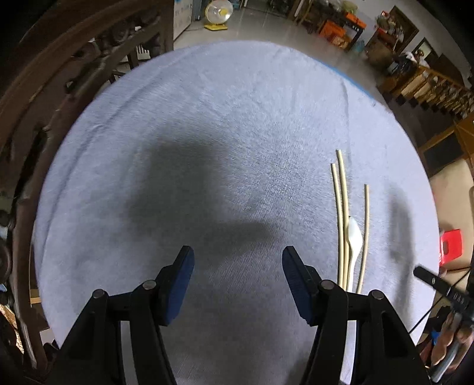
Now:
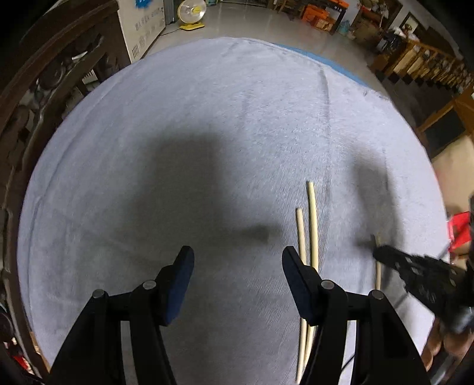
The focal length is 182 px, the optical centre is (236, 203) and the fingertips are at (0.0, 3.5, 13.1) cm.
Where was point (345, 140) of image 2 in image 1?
[356, 151]
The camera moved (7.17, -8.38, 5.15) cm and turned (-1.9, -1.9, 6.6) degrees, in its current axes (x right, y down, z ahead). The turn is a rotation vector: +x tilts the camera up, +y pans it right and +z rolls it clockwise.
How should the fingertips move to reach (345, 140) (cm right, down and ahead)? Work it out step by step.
Match in image 1: (356, 151)
Lens distortion: too large to triangulate
Depth by eye ≈ 20.3 cm
Right of the camera ≈ 14.7 cm
Down from the camera ≈ -8.5 cm
From the fingertips = (right, down, depth) − fingertips = (14.7, -8.5, 20.3) − (0.0, 3.5, 13.1) = (14.7, -12.0, 7.2) cm
Between the fingers? no
